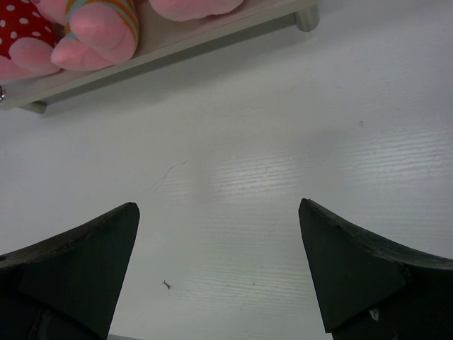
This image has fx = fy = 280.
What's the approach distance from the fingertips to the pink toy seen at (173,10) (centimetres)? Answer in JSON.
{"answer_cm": 18.1}
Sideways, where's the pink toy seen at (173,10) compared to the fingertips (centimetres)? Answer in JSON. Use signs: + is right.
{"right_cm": -4.1}
